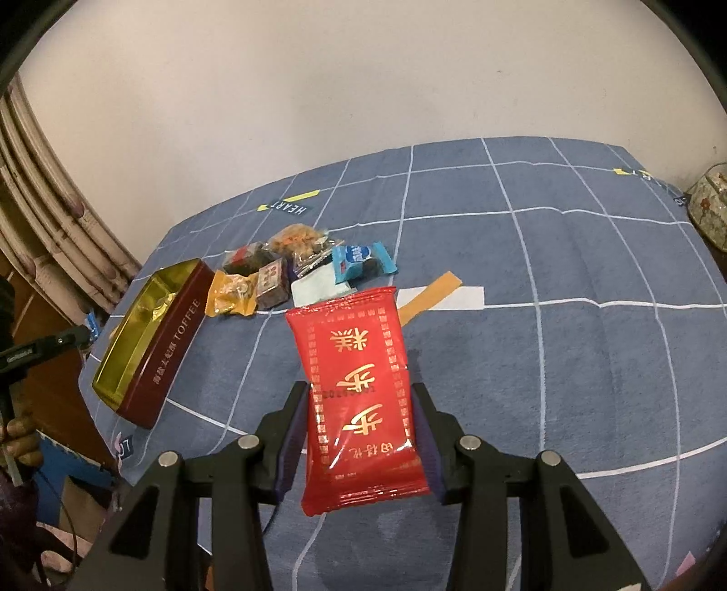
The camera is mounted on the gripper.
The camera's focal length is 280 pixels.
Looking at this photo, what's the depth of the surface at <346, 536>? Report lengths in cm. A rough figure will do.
13 cm
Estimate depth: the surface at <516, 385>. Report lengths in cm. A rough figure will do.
16 cm
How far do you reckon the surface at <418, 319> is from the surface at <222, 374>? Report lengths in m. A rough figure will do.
0.20 m
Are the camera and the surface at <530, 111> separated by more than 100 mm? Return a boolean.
true
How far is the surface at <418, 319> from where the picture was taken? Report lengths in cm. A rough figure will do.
21 cm
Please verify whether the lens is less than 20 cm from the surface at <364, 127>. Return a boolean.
false
